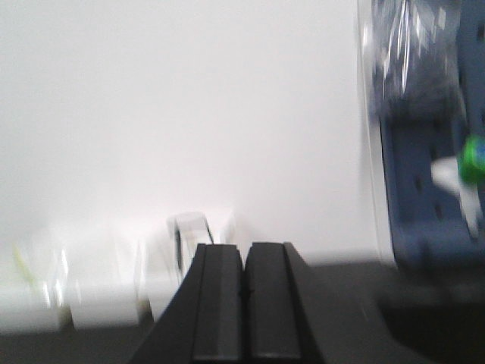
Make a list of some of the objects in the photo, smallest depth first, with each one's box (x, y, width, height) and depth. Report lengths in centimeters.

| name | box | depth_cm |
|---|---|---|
| green and white object | [431, 136, 54, 101] | 49.8 |
| clear plastic bag | [369, 0, 93, 121] | 73.3 |
| white plastic container | [139, 227, 41, 94] | 75.5 |
| blue pegboard panel | [380, 0, 105, 269] | 77.6 |
| white plastic container | [0, 231, 70, 103] | 82.2 |
| white plastic container | [64, 227, 79, 101] | 83.7 |

